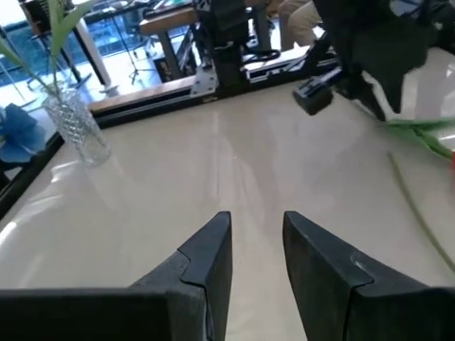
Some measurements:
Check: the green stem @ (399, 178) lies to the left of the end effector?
no

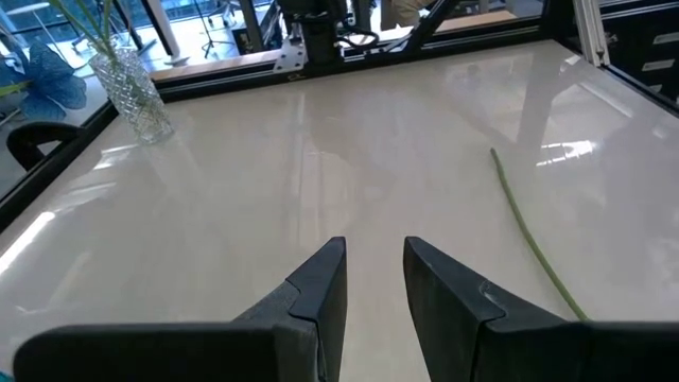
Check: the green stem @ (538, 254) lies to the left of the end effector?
no

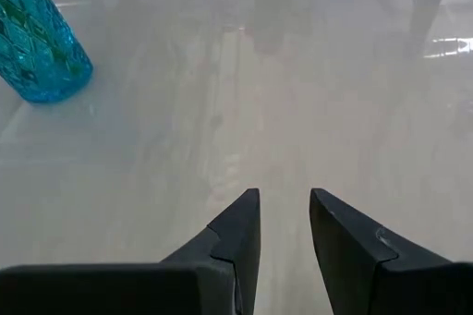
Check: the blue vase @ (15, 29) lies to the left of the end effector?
yes

